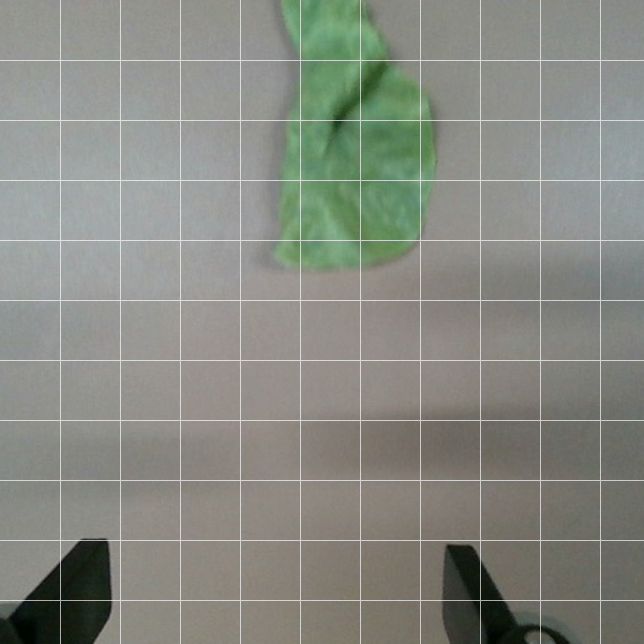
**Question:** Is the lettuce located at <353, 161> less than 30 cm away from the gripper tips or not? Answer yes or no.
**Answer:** Yes.

